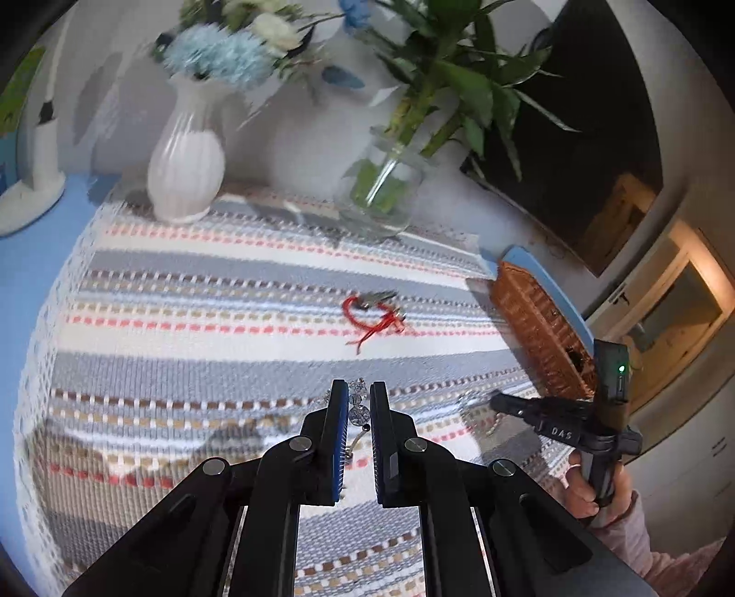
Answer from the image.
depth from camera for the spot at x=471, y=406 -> 28.6 centimeters
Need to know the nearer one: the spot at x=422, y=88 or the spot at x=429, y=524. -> The spot at x=429, y=524
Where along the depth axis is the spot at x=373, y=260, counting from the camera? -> 39.2 centimeters
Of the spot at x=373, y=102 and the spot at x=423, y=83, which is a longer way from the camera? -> The spot at x=373, y=102
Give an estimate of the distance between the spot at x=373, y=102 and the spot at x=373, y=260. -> 25.2 centimeters
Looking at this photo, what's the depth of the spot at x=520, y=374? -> 37.3 centimeters
